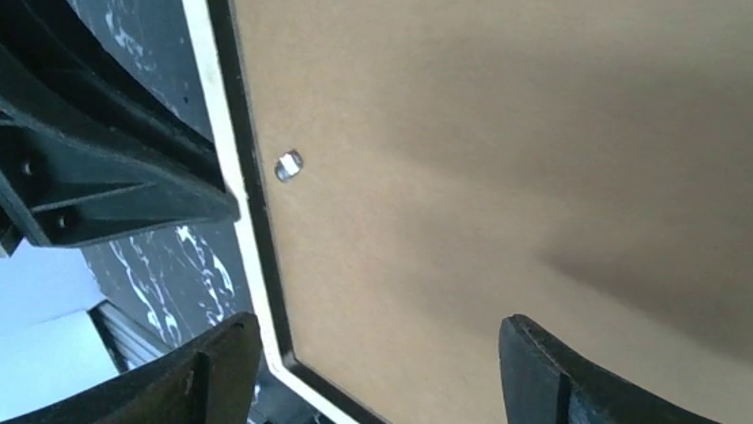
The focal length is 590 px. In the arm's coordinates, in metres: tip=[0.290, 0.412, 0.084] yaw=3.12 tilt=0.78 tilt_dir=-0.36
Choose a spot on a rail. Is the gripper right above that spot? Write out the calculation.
Rail: pixel (217, 102)
Spot straight below the gripper: (490, 243)
Offset right in the picture ≈ -0.120 m
Offset up in the picture ≈ 0.015 m
Picture right, in the arm's axes = (cos(yaw), sin(yaw)) = (cos(3.12), sin(3.12)) = (-1.000, 0.022)
Picture up, in the arm's axes = (-sin(yaw), cos(yaw)) = (-0.022, -1.000)
Move = offset right × picture right + offset up × picture up = -0.120 × (-1.000, 0.022) + 0.015 × (-0.022, -1.000) = (0.120, -0.018) m
New position = tip + move = (0.290, 0.412) + (0.120, -0.018) = (0.410, 0.394) m
Length of the move = √(0.120² + (-0.018)²) = 0.121 m
Lined up (within 0.02 m)? 0.121 ≥ 0.02, so no
